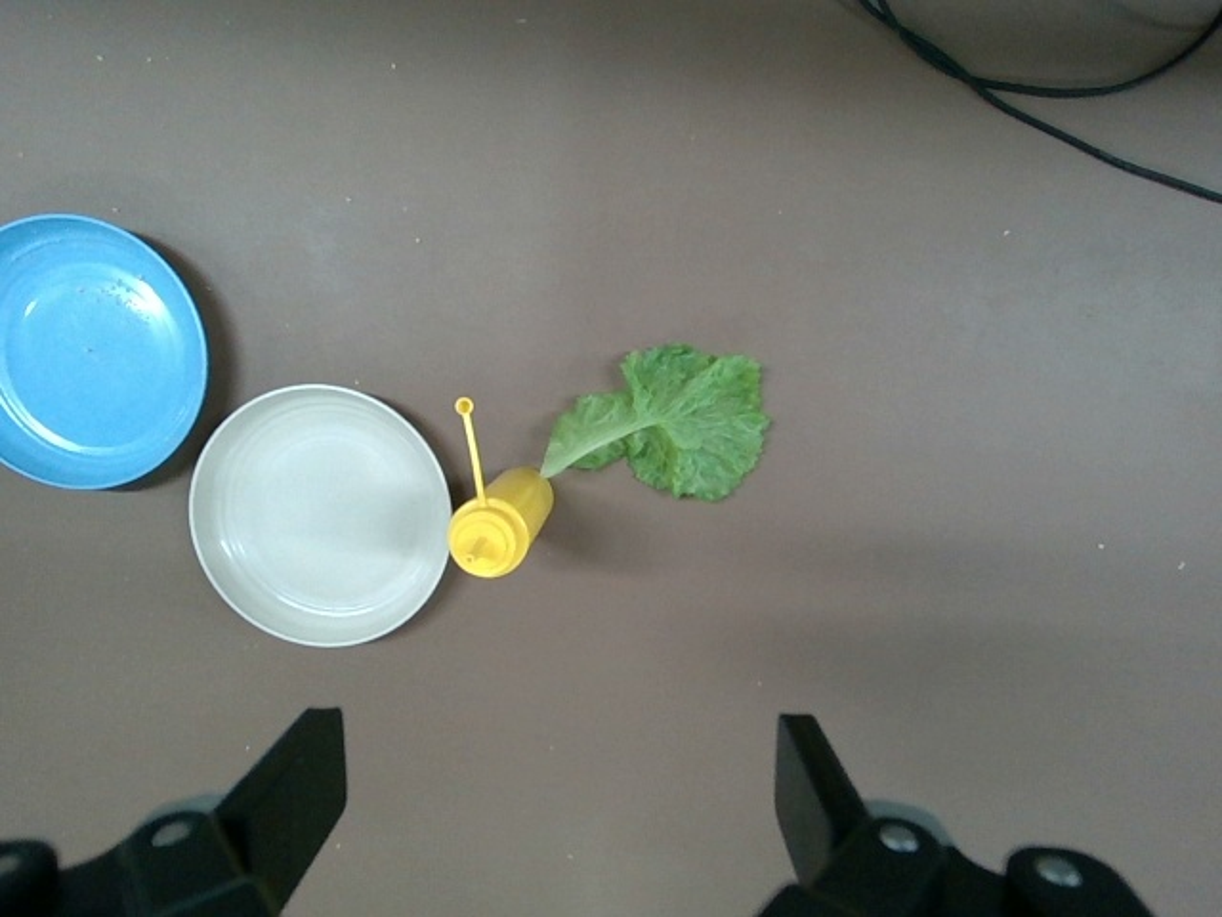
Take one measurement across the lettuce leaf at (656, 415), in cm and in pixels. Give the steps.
True size ≈ 14.1 cm
Edge pixels: (576, 404), (765, 432)
Size in pixels = sqrt((765 - 576)^2 + (432 - 404)^2) = 191 px
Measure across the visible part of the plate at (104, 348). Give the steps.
True size ≈ 19.3 cm
Edge pixels: (104, 222), (104, 488)
Size in pixels = 488 - 222 = 266 px
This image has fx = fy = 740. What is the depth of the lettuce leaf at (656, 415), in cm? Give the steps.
Distance from the camera = focal length * true size / size in pixels = 740 * 14.1 / 191 = 54.6 cm
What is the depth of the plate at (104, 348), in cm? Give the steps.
Distance from the camera = focal length * true size / size in pixels = 740 * 19.3 / 266 = 53.7 cm
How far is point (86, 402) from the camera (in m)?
0.553
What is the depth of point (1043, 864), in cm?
9.7
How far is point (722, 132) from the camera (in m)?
0.532
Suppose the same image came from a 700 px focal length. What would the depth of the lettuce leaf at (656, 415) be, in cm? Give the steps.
Distance from the camera = focal length * true size / size in pixels = 700 * 14.1 / 191 = 51.7 cm
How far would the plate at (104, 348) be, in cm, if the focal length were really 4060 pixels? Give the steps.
Distance from the camera = focal length * true size / size in pixels = 4060 * 19.3 / 266 = 294.6 cm
